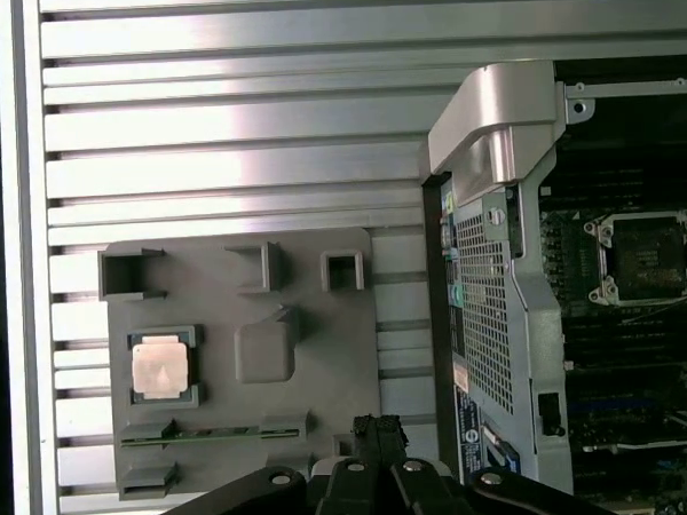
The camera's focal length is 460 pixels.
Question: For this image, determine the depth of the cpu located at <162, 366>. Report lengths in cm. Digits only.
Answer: 36

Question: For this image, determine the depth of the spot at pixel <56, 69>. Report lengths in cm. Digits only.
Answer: 38

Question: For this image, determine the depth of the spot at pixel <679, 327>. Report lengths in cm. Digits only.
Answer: 36

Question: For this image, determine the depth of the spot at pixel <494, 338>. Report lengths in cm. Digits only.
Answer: 26

